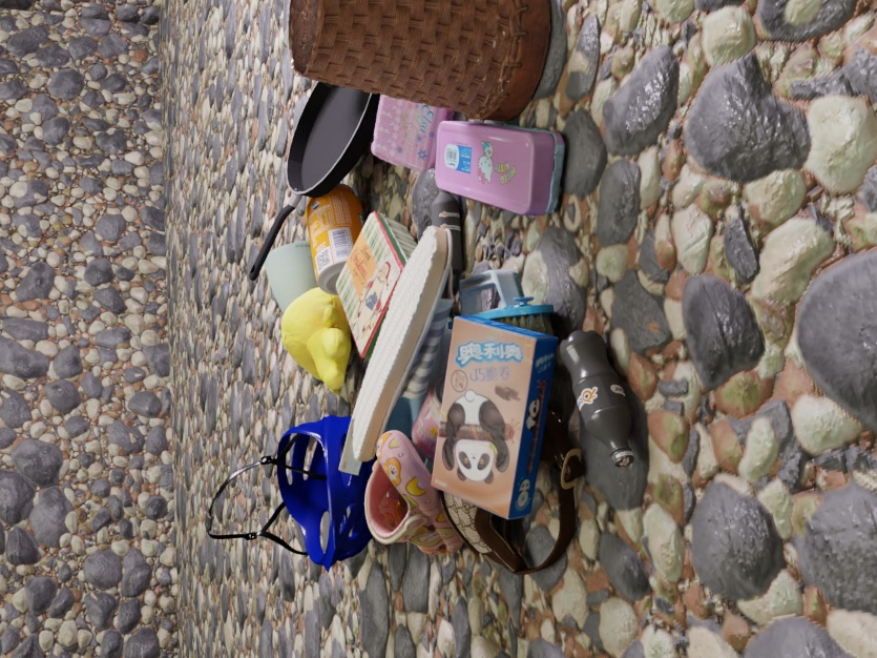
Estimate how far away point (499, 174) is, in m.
0.896
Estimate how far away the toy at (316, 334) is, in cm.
133.5
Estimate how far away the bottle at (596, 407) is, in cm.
73.2
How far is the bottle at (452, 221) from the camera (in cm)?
102.0
